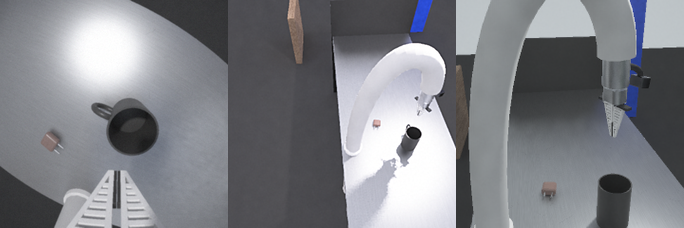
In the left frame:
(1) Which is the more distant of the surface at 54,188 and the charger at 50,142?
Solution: The surface at 54,188 is the more distant one.
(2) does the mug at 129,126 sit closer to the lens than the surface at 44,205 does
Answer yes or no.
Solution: yes
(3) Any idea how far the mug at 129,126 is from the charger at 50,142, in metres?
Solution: Just about 0.180 metres.
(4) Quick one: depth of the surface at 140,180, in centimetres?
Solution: It's about 35.7 centimetres away.
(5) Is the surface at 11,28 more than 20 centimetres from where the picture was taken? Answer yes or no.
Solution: yes
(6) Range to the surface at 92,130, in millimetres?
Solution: The depth is 335 millimetres.
